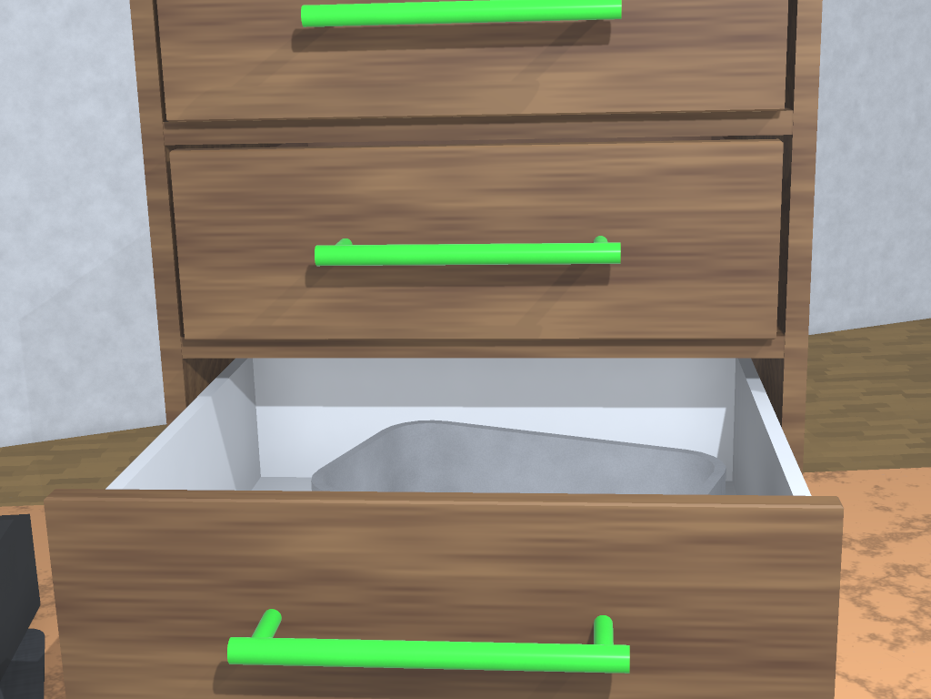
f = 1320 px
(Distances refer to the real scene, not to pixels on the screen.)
The distance from pixel <18, 97> to pixel <626, 139> is 311.1 cm.
The distance of pixel <823, 135> from pixel <158, 425> is about 257.4 cm.
As far as I can tell, pixel <626, 139> is 100.2 cm from the camera.
